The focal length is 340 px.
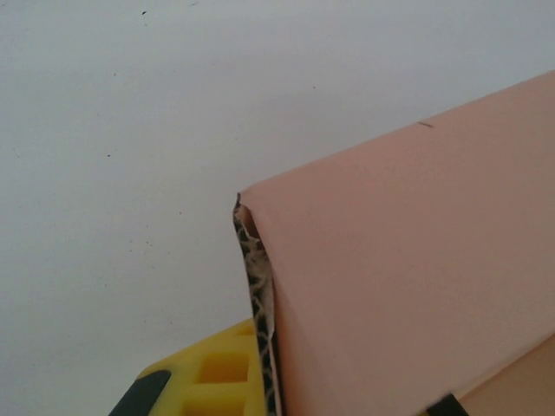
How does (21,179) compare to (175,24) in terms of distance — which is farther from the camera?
(175,24)

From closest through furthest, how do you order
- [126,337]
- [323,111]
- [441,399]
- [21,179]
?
[441,399]
[126,337]
[21,179]
[323,111]

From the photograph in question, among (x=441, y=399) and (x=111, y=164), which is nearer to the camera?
(x=441, y=399)

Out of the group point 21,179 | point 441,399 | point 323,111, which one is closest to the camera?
point 441,399

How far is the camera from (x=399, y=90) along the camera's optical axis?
0.293 meters

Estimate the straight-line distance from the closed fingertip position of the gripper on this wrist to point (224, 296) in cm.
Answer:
11.4

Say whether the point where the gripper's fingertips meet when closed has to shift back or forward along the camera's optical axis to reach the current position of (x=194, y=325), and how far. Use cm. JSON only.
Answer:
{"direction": "forward", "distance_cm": 9.9}

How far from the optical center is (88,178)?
0.222 meters

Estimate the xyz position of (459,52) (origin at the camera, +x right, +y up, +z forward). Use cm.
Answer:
(17.8, 15.0, 32.5)

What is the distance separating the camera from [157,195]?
8.78 inches

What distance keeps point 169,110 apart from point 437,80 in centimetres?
23.6

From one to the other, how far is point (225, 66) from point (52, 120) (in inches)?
5.29

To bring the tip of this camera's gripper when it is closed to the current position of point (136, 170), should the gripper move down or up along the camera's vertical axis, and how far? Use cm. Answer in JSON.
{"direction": "up", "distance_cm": 6.0}

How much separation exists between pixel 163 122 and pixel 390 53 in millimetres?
215

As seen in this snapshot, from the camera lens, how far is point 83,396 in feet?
0.559

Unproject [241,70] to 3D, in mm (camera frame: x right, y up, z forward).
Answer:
(-27, 113, 279)

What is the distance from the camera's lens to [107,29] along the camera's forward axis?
27.4cm

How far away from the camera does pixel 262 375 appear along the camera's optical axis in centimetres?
6.3

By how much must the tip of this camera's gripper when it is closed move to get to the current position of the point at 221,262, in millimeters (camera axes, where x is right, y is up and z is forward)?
(-35, 1, 117)

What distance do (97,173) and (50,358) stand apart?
0.368 ft

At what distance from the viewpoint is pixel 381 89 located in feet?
0.954

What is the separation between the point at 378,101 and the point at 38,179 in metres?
0.258

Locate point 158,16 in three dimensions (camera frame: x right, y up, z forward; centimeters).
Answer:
(-10.0, 16.4, 28.8)

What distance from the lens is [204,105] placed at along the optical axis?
25.9 cm

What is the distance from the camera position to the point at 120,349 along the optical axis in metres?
0.182

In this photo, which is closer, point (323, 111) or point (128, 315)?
point (128, 315)

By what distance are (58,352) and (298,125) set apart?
211 mm
